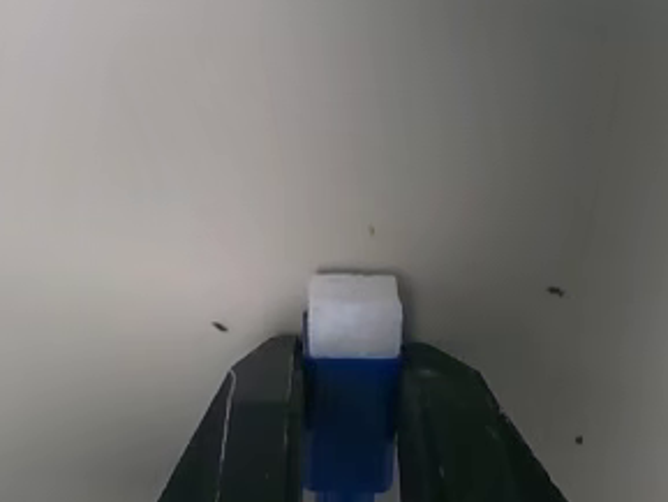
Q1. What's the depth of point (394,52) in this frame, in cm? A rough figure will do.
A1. 11 centimeters.

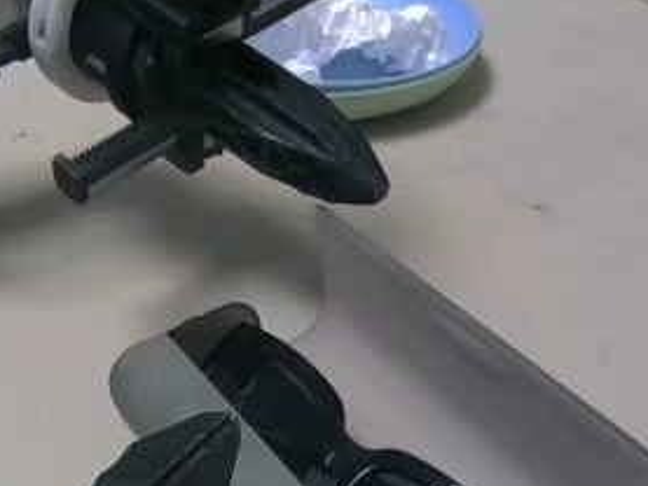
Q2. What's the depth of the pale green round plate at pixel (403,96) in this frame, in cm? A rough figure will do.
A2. 47 centimeters.

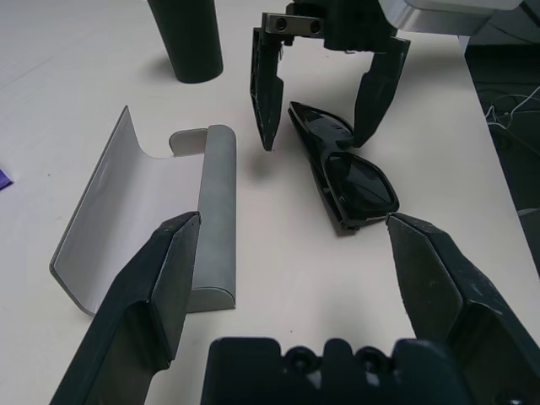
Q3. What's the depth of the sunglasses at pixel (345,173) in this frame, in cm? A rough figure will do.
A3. 23 centimeters.

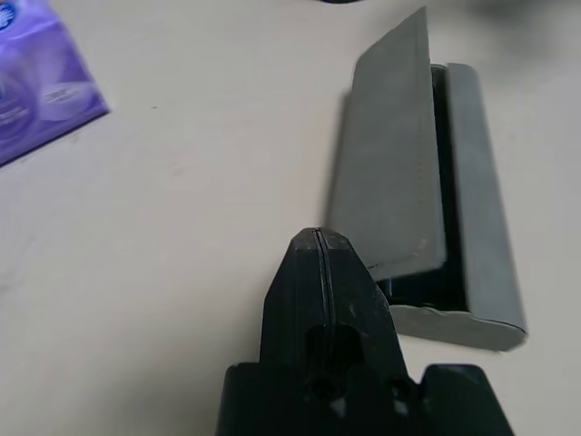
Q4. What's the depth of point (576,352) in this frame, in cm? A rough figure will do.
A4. 13 centimeters.

